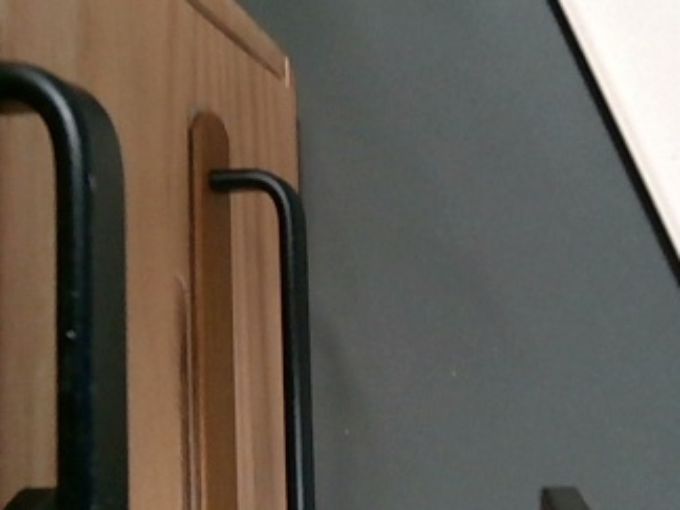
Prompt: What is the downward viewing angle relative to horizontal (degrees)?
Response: 77°

